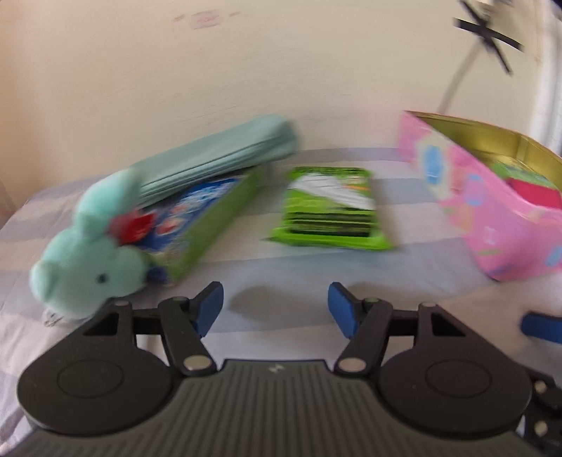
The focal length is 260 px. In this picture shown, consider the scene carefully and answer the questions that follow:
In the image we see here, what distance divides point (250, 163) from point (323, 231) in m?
0.098

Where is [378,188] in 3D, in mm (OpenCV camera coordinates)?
(114, -43, 273)

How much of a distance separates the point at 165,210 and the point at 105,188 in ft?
0.219

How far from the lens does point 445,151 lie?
0.214 m

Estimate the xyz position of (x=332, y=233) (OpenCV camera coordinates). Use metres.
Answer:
(0.041, 0.005, 0.188)

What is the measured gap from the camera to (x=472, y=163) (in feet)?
0.556

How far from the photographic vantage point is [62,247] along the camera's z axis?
0.405 ft

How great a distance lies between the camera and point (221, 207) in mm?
217

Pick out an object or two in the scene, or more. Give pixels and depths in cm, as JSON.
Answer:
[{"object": "pink biscuit tin", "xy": [492, 214], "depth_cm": 14.7}, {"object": "cream wall", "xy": [245, 70], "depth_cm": 31.2}, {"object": "green-and-blue box", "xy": [207, 210], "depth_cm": 19.9}, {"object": "teal plush bunny", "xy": [91, 253], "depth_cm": 13.4}, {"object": "green wipes pack", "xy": [330, 207], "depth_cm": 20.1}, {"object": "teal pencil case", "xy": [218, 154], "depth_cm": 23.6}]

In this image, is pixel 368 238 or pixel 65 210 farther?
pixel 65 210

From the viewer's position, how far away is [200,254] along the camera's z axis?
7.80 inches

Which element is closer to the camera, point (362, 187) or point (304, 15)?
point (362, 187)

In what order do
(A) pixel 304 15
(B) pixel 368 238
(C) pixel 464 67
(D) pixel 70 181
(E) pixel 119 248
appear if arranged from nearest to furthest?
1. (E) pixel 119 248
2. (B) pixel 368 238
3. (A) pixel 304 15
4. (C) pixel 464 67
5. (D) pixel 70 181

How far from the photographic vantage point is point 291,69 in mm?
315

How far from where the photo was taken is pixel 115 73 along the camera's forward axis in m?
0.284

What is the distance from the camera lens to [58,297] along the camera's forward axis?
119mm

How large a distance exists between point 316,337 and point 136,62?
395mm
